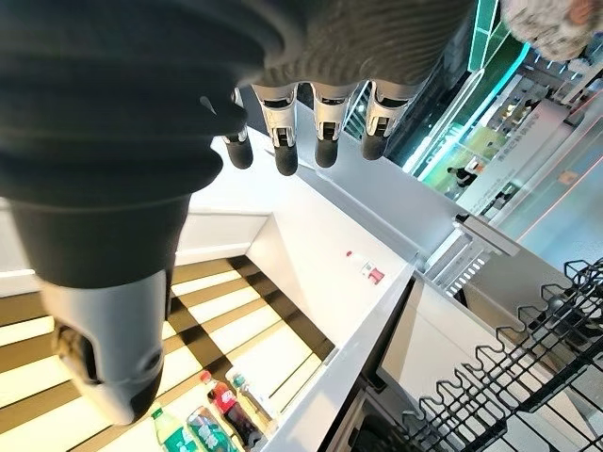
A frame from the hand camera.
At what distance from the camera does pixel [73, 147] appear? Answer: 4.8 cm
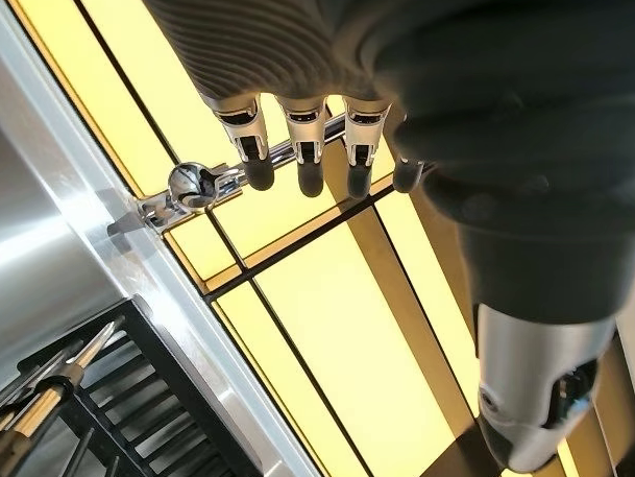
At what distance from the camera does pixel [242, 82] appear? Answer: 8.9 cm
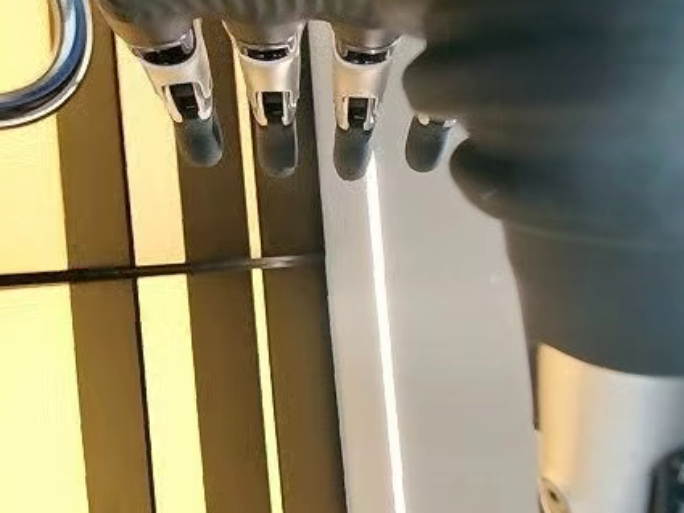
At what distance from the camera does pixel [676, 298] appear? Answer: 6.6 cm
